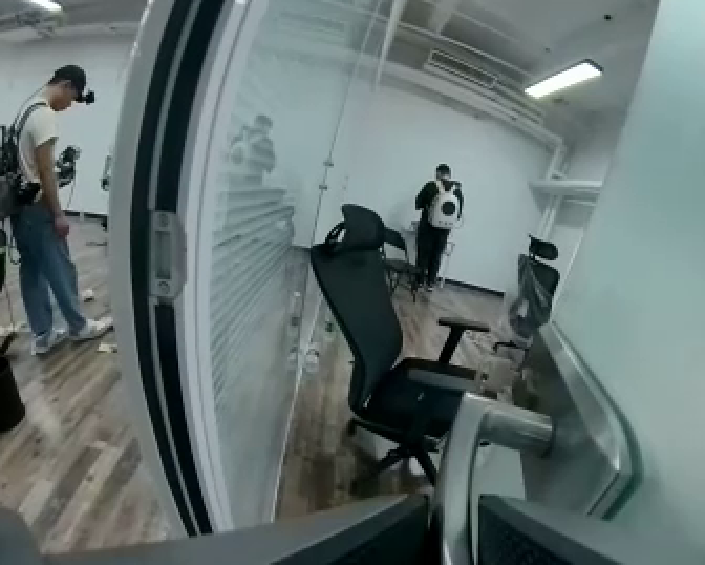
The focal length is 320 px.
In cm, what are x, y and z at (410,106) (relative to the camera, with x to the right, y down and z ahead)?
(58.0, -212.3, 363.6)

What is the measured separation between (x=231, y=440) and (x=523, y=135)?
14.740 ft

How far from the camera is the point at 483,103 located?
3.394 metres

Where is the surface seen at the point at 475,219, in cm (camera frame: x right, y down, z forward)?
(155.4, -86.9, 394.7)

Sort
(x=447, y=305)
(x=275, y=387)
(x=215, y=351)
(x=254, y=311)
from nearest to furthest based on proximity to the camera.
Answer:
(x=215, y=351)
(x=254, y=311)
(x=275, y=387)
(x=447, y=305)

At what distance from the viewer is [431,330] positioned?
106.83 inches

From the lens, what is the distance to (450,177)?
11.443 feet

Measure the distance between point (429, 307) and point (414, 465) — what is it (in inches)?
85.53

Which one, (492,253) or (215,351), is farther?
(492,253)

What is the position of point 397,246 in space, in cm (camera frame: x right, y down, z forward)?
(42.8, -35.4, 312.1)

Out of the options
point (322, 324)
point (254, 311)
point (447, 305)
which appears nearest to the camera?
point (254, 311)

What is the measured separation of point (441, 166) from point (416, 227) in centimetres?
81.0

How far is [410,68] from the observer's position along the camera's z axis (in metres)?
3.352

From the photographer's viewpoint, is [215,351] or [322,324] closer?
[215,351]

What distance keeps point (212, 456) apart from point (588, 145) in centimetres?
457.4

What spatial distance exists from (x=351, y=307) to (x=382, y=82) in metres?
3.480

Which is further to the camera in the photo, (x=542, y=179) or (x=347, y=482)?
(x=542, y=179)

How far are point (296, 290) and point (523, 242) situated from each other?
3.764m

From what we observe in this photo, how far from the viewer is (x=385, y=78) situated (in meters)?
3.549

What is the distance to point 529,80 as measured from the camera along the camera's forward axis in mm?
2982

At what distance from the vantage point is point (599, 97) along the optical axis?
2.711 metres

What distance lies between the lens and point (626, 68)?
6.656 feet

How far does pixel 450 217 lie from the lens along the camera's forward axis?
3.296 metres
